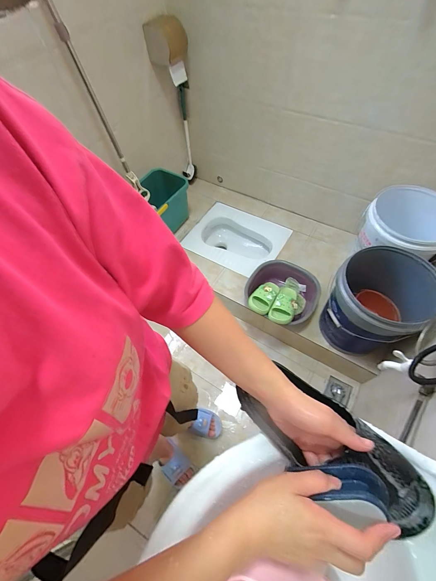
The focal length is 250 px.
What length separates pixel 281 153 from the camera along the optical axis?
128.8 cm

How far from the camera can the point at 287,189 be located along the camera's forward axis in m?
1.424

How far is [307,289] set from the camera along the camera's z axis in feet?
3.894

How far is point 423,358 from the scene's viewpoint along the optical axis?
2.010 feet

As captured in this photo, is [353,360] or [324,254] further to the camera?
[324,254]

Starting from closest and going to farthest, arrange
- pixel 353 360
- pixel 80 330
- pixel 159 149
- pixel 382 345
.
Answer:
pixel 80 330, pixel 382 345, pixel 353 360, pixel 159 149

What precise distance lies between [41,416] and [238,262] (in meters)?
1.258

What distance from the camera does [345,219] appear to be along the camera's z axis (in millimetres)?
1353

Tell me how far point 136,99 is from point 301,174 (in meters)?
0.857

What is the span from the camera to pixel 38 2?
70.7 centimetres

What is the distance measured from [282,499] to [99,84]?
4.763 feet

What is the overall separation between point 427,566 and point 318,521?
18.2 cm

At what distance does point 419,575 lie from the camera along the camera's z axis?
28.4 cm

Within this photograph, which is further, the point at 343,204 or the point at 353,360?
the point at 343,204

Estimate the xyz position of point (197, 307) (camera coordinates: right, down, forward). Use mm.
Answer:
(-24, 20, 302)

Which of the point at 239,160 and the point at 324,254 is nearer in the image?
the point at 324,254

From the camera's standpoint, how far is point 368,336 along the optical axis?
851 millimetres

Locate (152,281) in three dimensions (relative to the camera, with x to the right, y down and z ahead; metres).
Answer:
(-0.067, -0.009, 0.261)

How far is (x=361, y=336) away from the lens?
86.7 cm

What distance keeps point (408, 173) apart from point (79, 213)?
1.296 meters

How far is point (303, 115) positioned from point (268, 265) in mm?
642

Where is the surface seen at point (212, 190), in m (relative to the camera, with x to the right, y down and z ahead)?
(-0.034, -0.657, 1.662)

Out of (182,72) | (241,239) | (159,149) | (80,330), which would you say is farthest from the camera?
(241,239)
